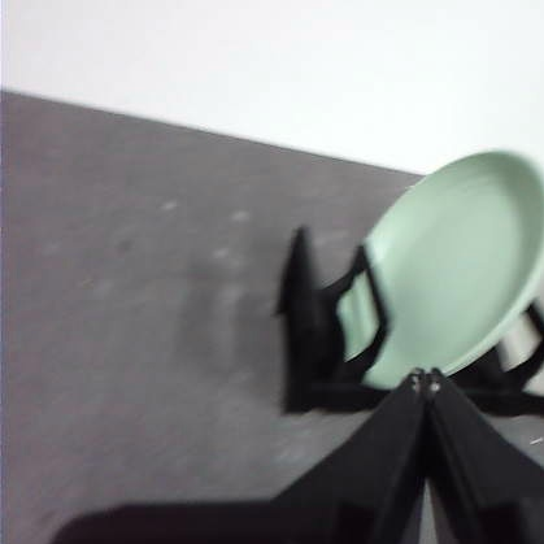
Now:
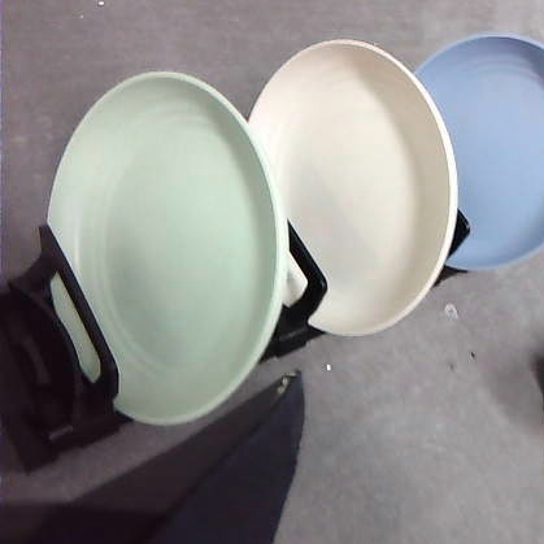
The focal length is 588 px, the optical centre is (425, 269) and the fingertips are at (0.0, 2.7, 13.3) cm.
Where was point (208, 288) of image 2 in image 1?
[467, 301]
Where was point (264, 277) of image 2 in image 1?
[513, 290]
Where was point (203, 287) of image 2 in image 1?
[463, 301]
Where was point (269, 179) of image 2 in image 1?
out of view
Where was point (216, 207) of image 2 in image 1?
[491, 245]
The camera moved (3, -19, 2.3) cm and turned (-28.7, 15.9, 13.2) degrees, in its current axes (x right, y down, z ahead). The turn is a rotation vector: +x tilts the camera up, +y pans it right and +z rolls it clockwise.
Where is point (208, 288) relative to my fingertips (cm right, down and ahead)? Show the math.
Match in image 1: (467, 301)
Lens distortion: small
With the camera's turn undone = (467, 301) rotated by (28.7, -15.9, -13.2) degrees = (264, -6)
Parallax in y = -6 − 288 = -294 px
Pixels from centre = -6 − 269 = -275 px
Depth = (focal length × move down − pixels from centre × move ahead) ÷ parallax = (588 × (-19) − (-275) × 2.3) ÷ (-294) = (-11172 − (-632.5)) ÷ (-294) = -10539.5 ÷ (-294) = 35.8 cm
Right of the camera = (x − centre x) × depth ÷ focal length = (208 − 425) × 35.8 ÷ 588 = -13.2 cm
Down from the camera = (y − centre y) × depth ÷ focal length = (288 − 269) × 35.8 ÷ 588 = 1.2 cm
From the fingertips = (right, down, depth) − fingertips = (-13.2, 1.2, 35.8) − (0.0, 2.7, 13.3) = (-13.2, -1.5, 22.5) cm
Between the fingers? no
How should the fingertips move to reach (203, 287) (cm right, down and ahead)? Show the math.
Match in image 1: (463, 301)
Lens distortion: small
With the camera's turn undone = (463, 301) rotated by (28.7, -15.9, -13.2) degrees = (260, -5)
Parallax in y = -5 − 287 = -292 px
Pixels from centre = -5 − 269 = -274 px
Depth = (focal length × move down − pixels from centre × move ahead) ÷ parallax = (588 × (-19) − (-274) × 2.3) ÷ (-292) = (-11172 − (-630.2)) ÷ (-292) = -10541.8 ÷ (-292) = 36.1 cm
Right of the camera = (x − centre x) × depth ÷ focal length = (203 − 425) × 36.1 ÷ 588 = -13.6 cm
Down from the camera = (y − centre y) × depth ÷ focal length = (287 − 269) × 36.1 ÷ 588 = 1.1 cm
From the fingertips = (right, down, depth) − fingertips = (-13.6, 1.1, 36.1) − (0.0, 2.7, 13.3) = (-13.6, -1.6, 22.8) cm
Between the fingers? no
